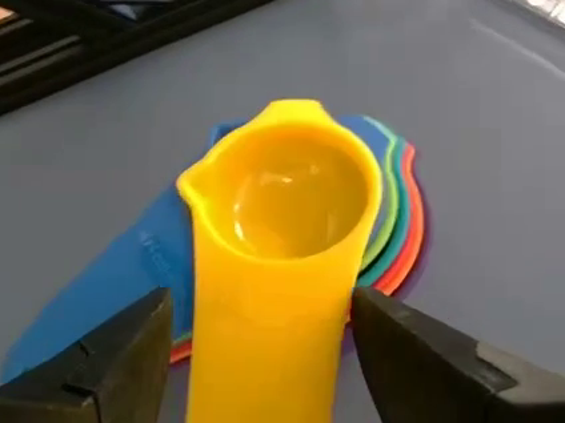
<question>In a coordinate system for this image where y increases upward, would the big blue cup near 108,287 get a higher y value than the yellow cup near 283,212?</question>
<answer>no</answer>
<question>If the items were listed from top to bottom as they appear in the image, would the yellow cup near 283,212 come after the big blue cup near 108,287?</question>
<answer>no</answer>
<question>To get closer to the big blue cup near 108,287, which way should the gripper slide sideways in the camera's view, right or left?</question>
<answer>left</answer>
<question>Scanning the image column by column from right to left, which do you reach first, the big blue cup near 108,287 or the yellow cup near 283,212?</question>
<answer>the yellow cup</answer>
